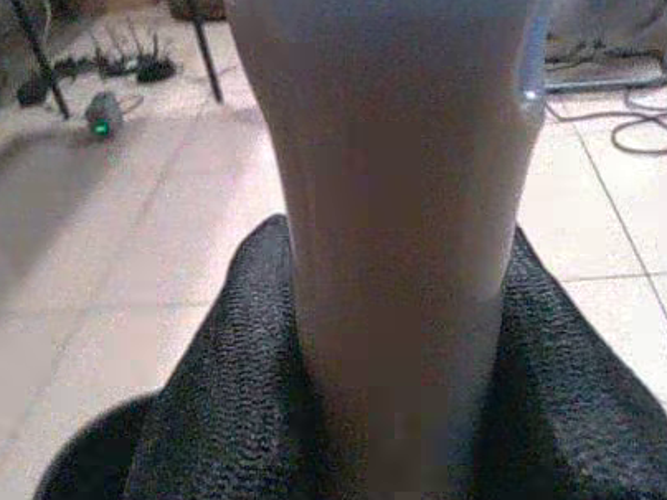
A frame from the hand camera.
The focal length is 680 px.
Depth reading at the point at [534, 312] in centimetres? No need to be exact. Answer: I'd say 7 cm.
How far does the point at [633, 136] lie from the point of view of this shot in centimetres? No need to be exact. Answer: Close to 145 cm.
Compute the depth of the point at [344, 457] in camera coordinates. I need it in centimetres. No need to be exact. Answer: Maybe 7 cm.
